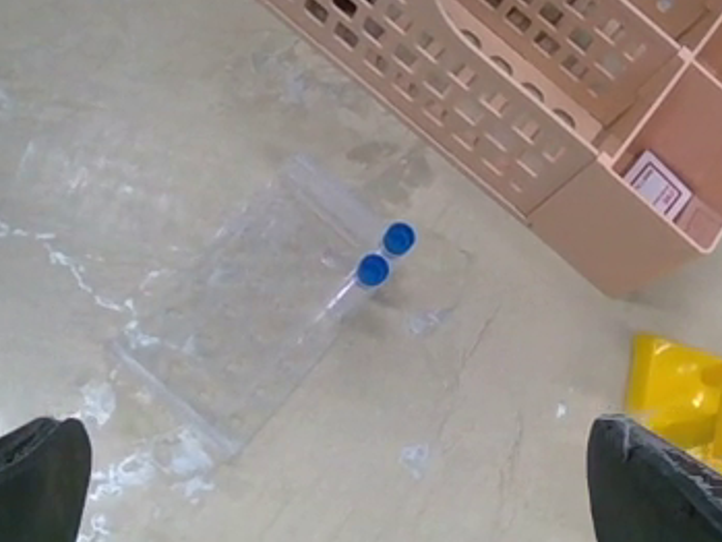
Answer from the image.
From the spot at pixel (174, 360), how far is the spot at pixel (21, 360) in centimetres? Digits only. 6.9
the depth at the spot at pixel (692, 499) in centimetres? Digits only. 10.2
distance the spot at pixel (243, 497) and the spot at pixel (212, 267)
Use centimetres. Digits only. 11.3
What's the camera-distance offset of the spot at pixel (199, 404) beyond the spot at pixel (615, 524) in centimetres? Digits only. 29.5
What's the distance from my viewpoint to the spot at pixel (174, 360) in centimetres? Digits only. 42.8
